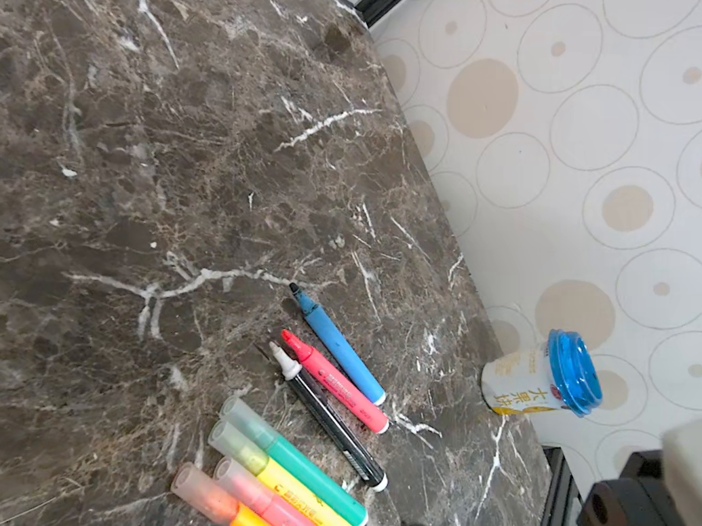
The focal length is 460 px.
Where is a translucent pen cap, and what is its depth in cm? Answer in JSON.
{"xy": [234, 478], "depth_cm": 25.1}
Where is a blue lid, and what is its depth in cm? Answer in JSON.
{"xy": [577, 385], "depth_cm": 49.7}
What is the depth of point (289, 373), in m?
0.31
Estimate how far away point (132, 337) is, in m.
0.25
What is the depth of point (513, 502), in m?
0.53
